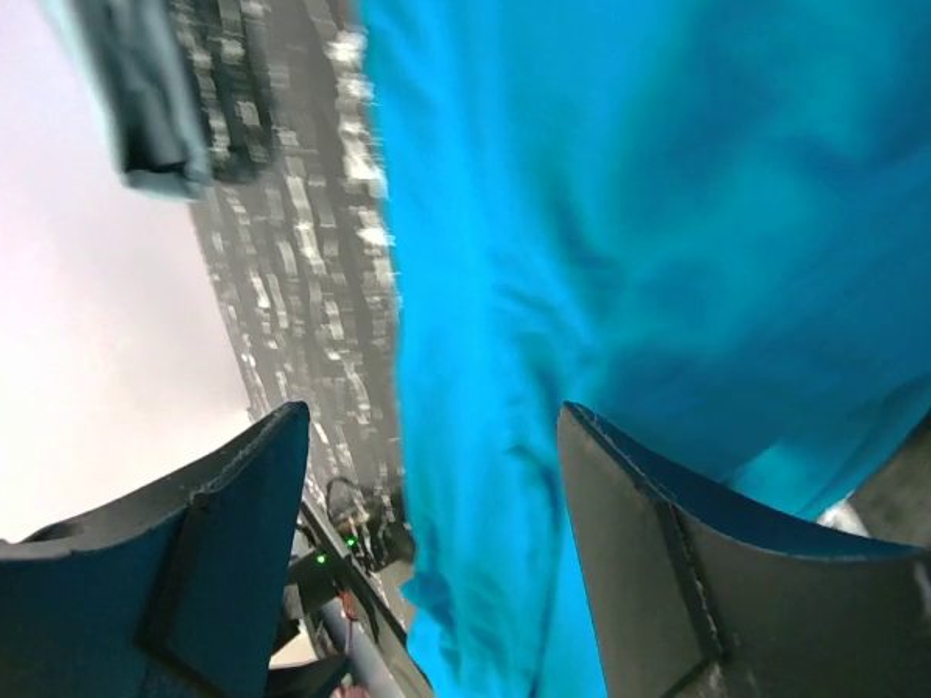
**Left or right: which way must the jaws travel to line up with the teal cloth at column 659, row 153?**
right

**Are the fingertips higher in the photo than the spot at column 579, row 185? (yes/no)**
no

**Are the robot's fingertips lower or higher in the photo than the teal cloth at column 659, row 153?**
lower

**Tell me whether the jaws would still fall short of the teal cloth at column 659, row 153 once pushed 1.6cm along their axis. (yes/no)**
yes

